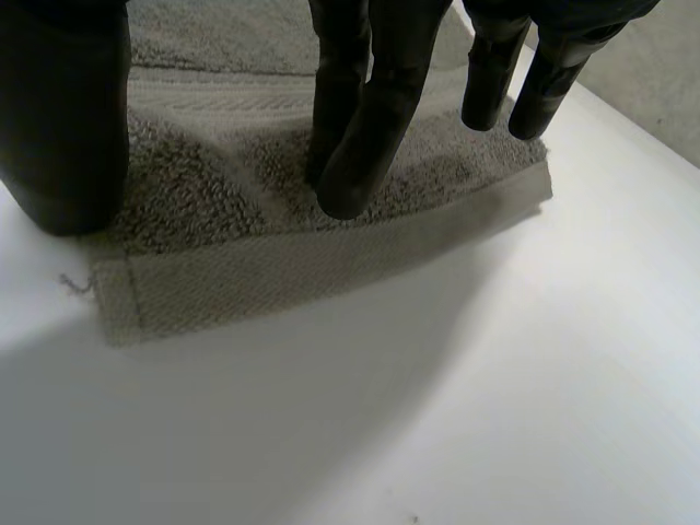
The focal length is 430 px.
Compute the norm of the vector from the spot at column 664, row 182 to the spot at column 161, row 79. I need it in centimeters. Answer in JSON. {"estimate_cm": 41.8}
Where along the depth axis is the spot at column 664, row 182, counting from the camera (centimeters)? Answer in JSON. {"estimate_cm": 37.9}
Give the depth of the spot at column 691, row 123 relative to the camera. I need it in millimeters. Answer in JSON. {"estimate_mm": 537}
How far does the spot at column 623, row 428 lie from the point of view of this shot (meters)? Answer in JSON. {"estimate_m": 0.153}
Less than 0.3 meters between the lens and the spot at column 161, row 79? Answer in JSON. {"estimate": true}
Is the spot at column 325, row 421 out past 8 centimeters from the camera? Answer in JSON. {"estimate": true}
